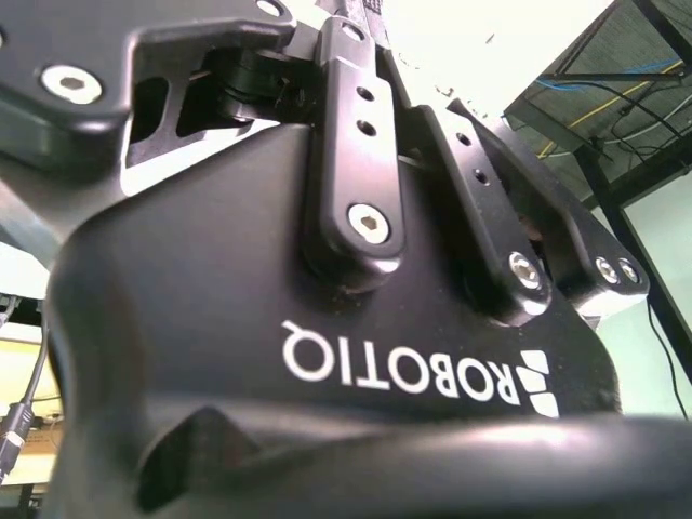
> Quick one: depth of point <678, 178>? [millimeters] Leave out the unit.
1198
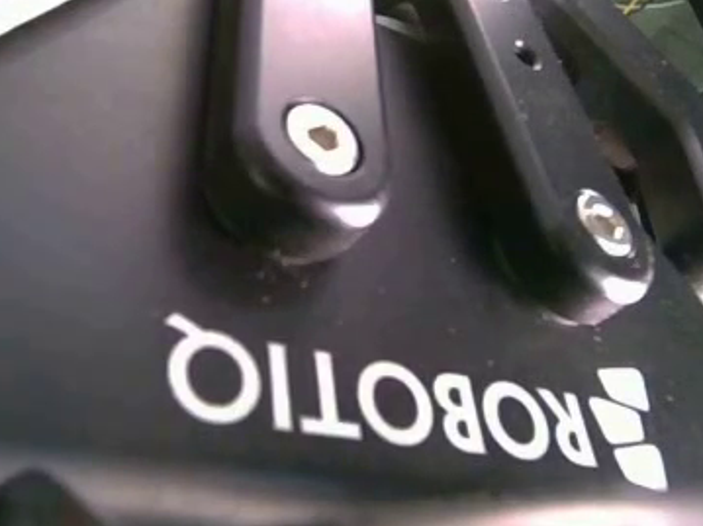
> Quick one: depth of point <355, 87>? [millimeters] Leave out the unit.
83
